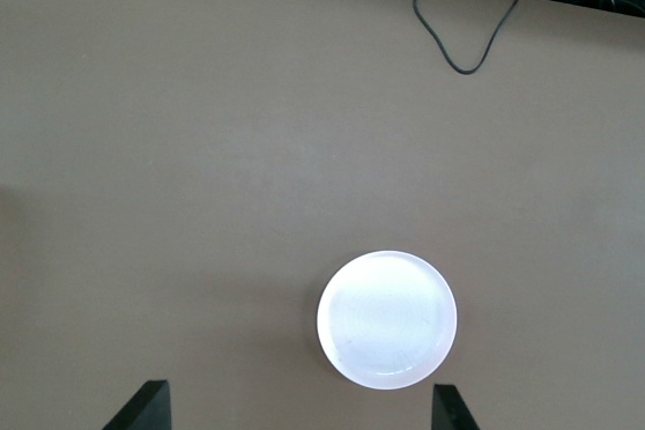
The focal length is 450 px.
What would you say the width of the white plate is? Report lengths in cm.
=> 18 cm
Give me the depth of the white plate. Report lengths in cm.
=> 61 cm
